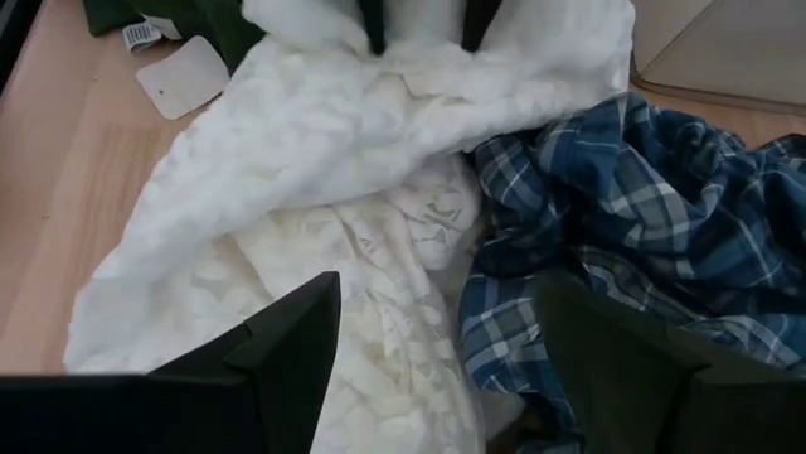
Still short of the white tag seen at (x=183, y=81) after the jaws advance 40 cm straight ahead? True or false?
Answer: False.
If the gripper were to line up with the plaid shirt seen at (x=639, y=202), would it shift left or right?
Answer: Hmm, right.
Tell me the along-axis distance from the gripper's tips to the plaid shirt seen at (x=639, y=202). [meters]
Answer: Around 0.064 m to go.
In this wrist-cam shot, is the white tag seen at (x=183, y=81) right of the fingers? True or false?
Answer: False.
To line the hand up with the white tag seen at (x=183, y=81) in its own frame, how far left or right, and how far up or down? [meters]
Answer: It's 0.146 m to the left and 0.053 m up in the gripper's frame.
